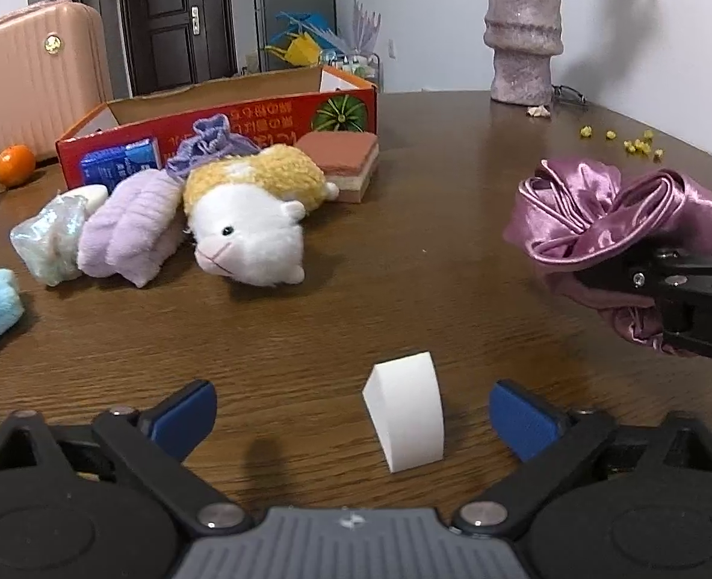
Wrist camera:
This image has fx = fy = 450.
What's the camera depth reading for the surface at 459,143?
484 millimeters
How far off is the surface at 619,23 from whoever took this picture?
613 millimeters
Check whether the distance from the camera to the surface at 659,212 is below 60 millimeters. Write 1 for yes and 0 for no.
0
